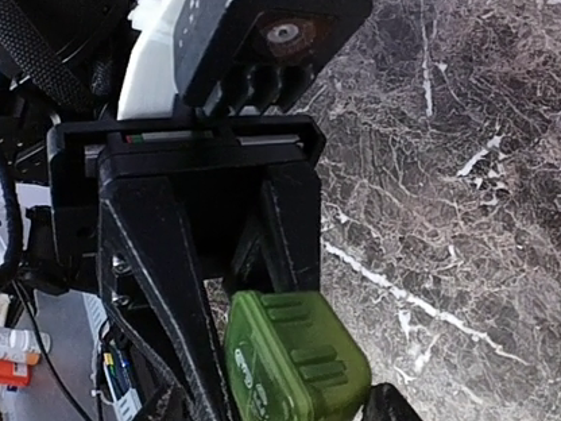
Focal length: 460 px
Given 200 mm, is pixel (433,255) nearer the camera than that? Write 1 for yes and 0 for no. 0
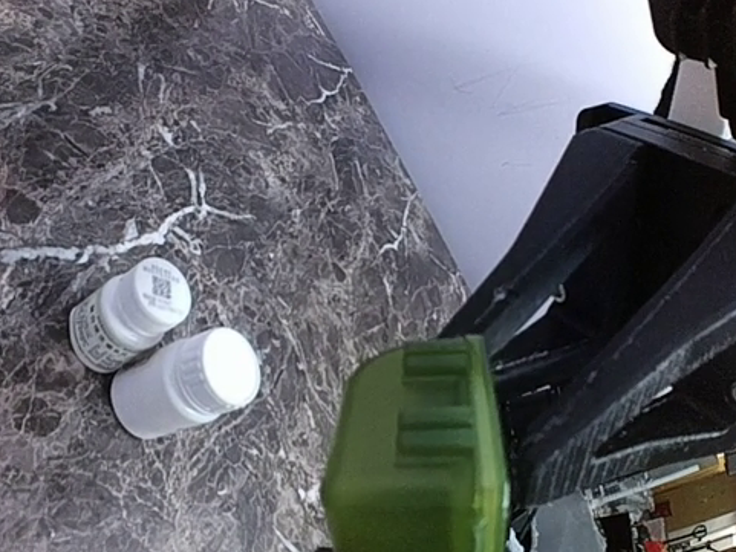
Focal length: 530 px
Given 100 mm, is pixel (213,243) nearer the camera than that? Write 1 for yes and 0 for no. 0
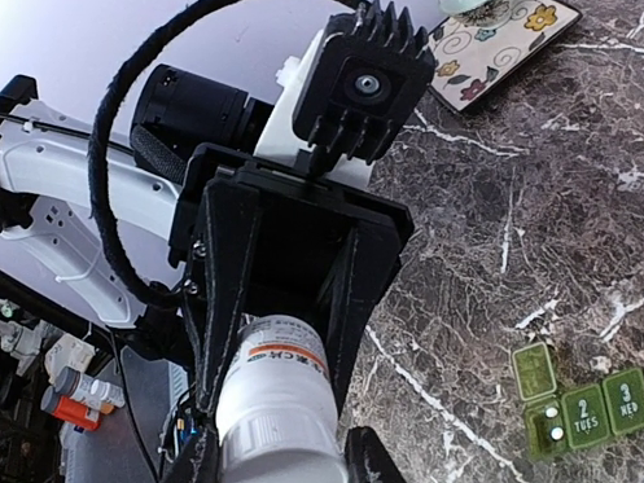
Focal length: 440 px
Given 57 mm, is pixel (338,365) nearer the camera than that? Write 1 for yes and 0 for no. 0
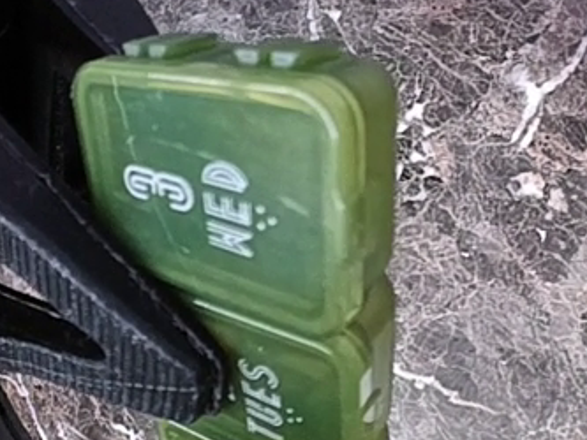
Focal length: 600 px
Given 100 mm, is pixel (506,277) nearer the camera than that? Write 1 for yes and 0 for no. 0
